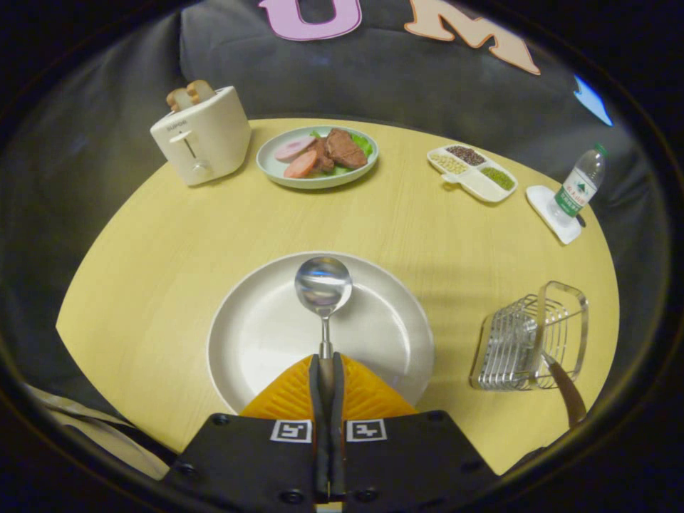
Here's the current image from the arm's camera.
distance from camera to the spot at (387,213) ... 13 inches
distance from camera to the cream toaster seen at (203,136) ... 11 inches
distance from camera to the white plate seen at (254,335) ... 8 inches
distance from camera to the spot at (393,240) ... 12 inches
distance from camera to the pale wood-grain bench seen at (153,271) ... 11 inches
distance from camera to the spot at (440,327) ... 9 inches
